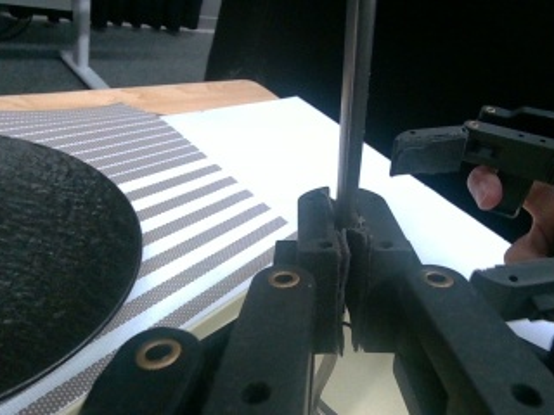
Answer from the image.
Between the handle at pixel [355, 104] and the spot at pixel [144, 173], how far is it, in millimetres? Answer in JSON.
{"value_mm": 296}
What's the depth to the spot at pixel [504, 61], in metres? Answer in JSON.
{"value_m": 0.787}
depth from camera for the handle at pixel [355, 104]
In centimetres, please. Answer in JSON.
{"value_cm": 8.2}
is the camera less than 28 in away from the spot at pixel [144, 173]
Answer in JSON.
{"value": true}
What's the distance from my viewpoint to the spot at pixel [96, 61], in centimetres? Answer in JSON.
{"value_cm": 177.6}
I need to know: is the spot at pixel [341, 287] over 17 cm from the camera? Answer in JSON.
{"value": false}
